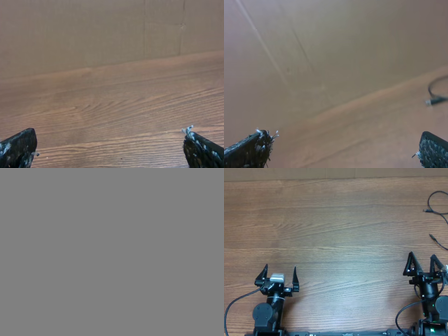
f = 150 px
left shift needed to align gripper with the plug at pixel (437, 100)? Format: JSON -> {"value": false}
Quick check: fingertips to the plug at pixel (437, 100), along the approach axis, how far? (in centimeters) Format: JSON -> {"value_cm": 27.8}
